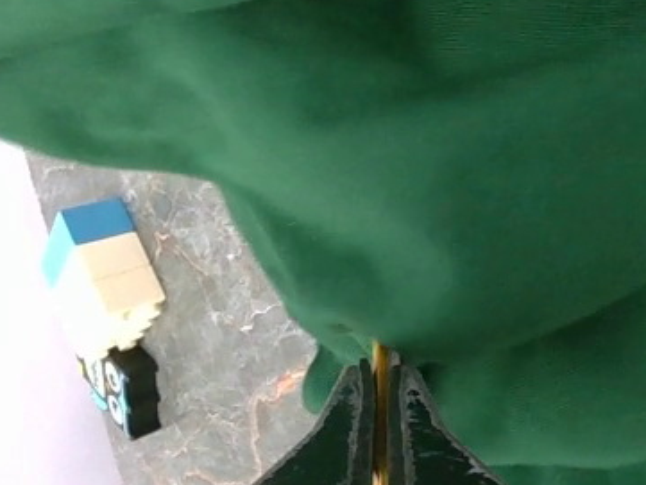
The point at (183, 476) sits 0.44 metres from the camera.
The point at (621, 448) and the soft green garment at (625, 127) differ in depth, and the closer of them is the soft green garment at (625, 127).
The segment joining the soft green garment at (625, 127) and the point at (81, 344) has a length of 0.36 metres.
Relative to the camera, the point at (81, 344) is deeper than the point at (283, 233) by 0.27 metres.
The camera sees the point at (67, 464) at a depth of 0.59 metres.
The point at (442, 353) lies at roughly 0.14 metres from the camera.
